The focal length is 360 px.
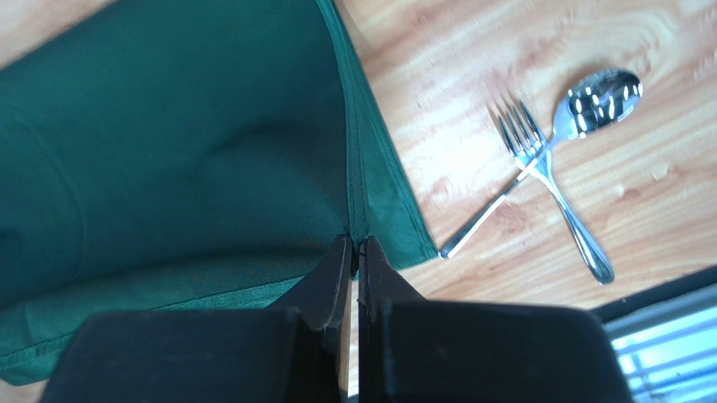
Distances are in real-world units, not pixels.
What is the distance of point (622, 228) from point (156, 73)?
343 millimetres

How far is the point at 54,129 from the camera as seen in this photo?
26.5cm

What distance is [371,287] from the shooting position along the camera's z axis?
90 mm

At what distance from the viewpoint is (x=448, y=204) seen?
0.865ft

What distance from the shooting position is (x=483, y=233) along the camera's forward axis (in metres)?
0.27

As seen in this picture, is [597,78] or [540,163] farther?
[540,163]

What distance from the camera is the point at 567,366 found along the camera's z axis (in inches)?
1.19

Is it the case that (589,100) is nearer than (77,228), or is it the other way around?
(589,100)

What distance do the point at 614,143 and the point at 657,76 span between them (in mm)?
44

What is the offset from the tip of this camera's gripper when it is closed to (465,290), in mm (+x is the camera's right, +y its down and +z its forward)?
(91, 56, 142)

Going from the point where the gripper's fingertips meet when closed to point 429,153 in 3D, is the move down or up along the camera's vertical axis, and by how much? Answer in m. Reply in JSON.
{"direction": "up", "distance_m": 0.050}

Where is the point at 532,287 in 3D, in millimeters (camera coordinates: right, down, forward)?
(142, 70, 285)

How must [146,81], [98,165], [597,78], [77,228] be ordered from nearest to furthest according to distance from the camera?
1. [597,78]
2. [146,81]
3. [98,165]
4. [77,228]

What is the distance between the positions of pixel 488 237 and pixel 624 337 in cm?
15.3

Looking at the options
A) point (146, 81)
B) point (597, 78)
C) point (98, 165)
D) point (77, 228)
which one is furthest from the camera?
point (77, 228)

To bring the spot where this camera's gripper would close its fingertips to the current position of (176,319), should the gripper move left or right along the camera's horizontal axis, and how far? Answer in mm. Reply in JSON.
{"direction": "left", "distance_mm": 16}

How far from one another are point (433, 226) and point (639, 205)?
143 mm

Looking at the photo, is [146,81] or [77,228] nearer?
[146,81]

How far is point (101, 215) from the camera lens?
287 millimetres

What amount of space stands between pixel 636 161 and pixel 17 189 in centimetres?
46.2

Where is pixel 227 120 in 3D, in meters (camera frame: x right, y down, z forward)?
(-0.086, -0.055, 0.245)

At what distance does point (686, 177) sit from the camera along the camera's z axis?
0.788ft

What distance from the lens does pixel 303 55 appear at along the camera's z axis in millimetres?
226

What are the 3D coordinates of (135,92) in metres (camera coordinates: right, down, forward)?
(-0.150, -0.075, 0.246)

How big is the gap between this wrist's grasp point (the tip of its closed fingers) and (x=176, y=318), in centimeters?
11.7

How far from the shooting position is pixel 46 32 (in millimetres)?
239
